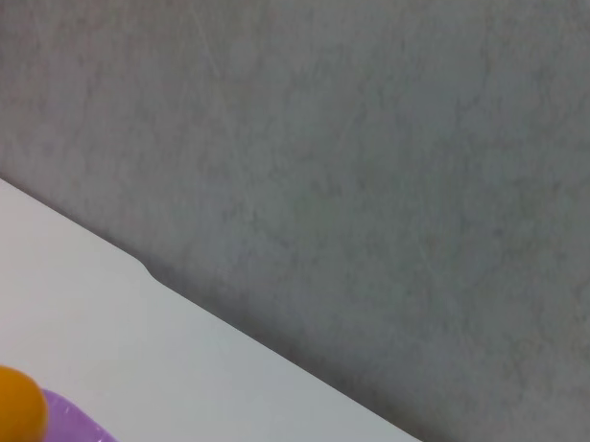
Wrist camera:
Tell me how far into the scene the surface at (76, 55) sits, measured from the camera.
28.2in.
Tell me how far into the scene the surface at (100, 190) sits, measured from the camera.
28.1in.
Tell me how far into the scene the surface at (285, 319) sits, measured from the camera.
24.4in.
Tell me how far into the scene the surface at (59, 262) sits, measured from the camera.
23.4in.
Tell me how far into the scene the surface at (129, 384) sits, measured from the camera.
17.1in.
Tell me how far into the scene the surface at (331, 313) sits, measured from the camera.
23.6in.
